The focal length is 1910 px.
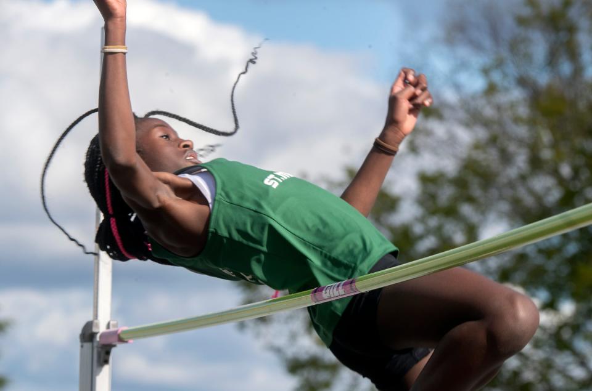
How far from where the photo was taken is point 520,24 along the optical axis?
32031 mm

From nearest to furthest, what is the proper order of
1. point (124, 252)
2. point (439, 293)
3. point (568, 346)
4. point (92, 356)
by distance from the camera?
point (439, 293) → point (124, 252) → point (92, 356) → point (568, 346)

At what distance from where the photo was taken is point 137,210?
5.31 m

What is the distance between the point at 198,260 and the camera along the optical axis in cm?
570

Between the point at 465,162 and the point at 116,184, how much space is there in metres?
25.8

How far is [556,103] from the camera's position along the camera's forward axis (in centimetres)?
2869

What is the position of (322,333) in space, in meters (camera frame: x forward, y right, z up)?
(5.66, 0.08, -0.41)

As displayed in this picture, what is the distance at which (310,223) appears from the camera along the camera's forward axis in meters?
5.39

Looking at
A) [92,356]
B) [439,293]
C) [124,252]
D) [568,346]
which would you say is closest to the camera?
[439,293]

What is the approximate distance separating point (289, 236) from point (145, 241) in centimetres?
93

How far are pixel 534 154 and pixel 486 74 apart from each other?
189 centimetres

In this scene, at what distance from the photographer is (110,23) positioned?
204 inches

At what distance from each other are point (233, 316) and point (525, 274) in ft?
75.7

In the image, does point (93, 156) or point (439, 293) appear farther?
point (93, 156)

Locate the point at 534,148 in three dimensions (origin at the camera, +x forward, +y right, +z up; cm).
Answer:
(2973, 372, 73)

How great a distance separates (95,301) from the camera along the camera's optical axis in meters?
7.84

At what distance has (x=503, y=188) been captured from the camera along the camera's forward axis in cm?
3059

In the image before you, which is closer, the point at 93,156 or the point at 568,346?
the point at 93,156

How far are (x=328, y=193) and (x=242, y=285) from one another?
26751 mm

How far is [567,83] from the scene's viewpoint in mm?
31156

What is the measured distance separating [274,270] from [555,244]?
79.4 feet

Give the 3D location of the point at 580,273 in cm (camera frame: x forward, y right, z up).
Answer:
(2577, 384, -105)

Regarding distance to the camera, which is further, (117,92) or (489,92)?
(489,92)
